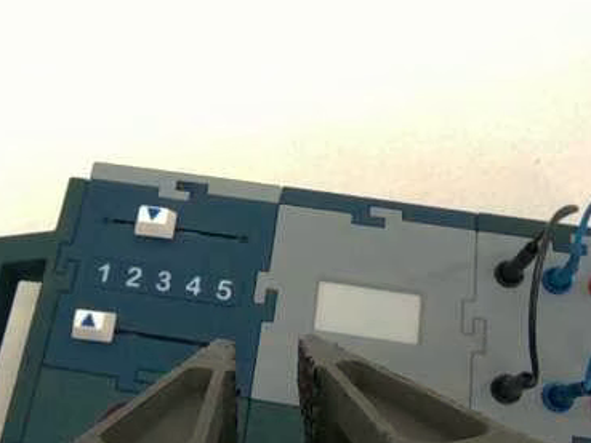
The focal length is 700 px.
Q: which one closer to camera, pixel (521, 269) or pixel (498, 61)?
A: In the depth comparison of pixel (521, 269) and pixel (498, 61), the closer one is pixel (521, 269).
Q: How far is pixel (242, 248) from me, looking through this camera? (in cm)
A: Measured from the camera, pixel (242, 248) is 34.3 cm away.
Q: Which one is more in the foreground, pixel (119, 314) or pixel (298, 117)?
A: Measured from the camera, the closer of pixel (119, 314) and pixel (298, 117) is pixel (119, 314).
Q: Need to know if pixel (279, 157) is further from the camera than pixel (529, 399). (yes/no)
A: Yes
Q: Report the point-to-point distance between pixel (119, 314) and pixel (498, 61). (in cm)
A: The vector from pixel (119, 314) to pixel (498, 61) has a length of 32.4 cm.
